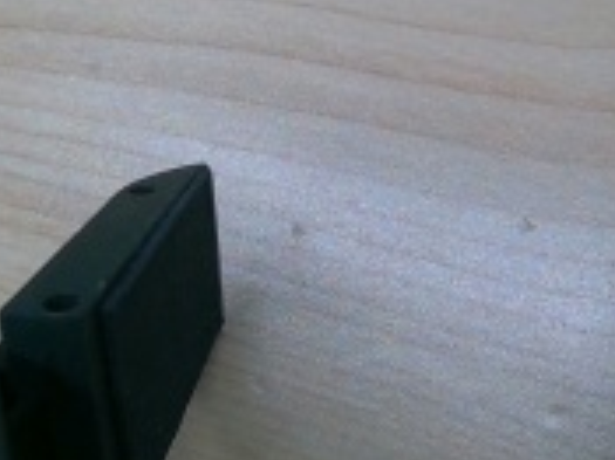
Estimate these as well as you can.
Operator: Which has the larger depth value, the spot at pixel (296, 444) or the spot at pixel (170, 163)? Tell me briefly.
Robot: The spot at pixel (170, 163) is further.
Operator: How far do you reckon the spot at pixel (191, 356) is from the spot at pixel (29, 342)? A rough figure will do. Tell me briefly.
Robot: It's about 23 mm.
Operator: How far is the spot at pixel (170, 324) from where the picture was taken? A rough figure will do. Tell me briefly.
Robot: Roughly 79 mm.
